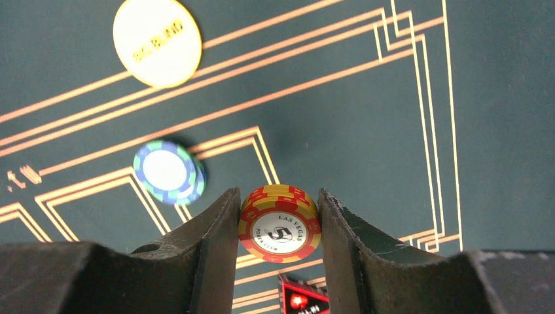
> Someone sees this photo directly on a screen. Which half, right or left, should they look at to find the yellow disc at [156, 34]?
left
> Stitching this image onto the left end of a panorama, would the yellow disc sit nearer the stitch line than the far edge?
no
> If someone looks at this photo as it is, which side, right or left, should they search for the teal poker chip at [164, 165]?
left
